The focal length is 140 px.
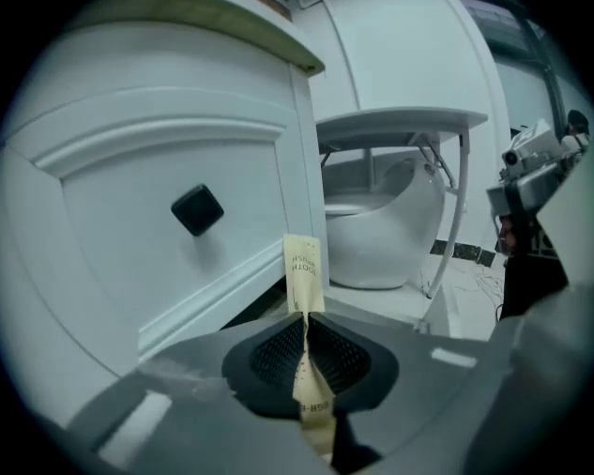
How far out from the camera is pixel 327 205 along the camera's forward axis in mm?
573

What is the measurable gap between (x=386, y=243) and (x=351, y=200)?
0.225 m

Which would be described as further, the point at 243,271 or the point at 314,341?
the point at 243,271

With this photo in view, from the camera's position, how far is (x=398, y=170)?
0.573 meters

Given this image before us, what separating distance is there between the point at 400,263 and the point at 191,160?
26.22 inches

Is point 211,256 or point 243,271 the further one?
point 243,271

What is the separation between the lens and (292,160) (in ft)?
0.536

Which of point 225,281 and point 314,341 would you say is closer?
point 314,341

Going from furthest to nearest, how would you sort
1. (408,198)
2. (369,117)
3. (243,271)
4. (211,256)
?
(408,198)
(369,117)
(243,271)
(211,256)

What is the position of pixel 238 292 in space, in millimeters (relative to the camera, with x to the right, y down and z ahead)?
(-57, 53, 127)

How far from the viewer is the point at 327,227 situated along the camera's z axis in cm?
56.1

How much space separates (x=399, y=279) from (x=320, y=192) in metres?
0.565

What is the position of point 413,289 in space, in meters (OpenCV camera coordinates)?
(0.521, 0.233, 0.506)

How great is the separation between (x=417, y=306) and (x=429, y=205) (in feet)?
1.318

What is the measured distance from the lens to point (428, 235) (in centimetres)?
43.6

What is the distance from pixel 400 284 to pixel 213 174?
0.733m

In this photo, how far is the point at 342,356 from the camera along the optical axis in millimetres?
62

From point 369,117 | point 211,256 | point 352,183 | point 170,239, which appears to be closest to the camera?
point 170,239

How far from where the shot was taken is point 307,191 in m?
0.199

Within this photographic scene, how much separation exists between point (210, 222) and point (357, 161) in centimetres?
102.5

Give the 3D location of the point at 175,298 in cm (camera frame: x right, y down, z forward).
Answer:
(-9.4, 4.6, 8.5)

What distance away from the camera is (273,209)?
155 mm

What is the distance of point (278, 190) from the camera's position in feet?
0.507
